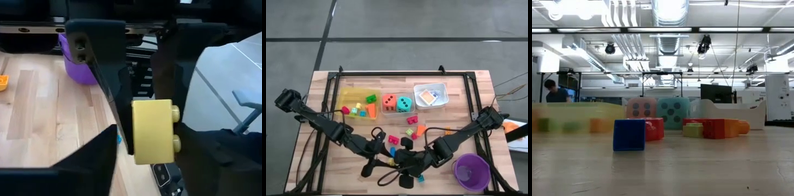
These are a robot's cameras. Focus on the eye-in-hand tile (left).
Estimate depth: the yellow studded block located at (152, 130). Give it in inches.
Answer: About 3.7in from the camera.
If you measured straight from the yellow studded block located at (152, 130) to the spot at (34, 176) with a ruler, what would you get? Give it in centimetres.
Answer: Roughly 6.6cm in a straight line.
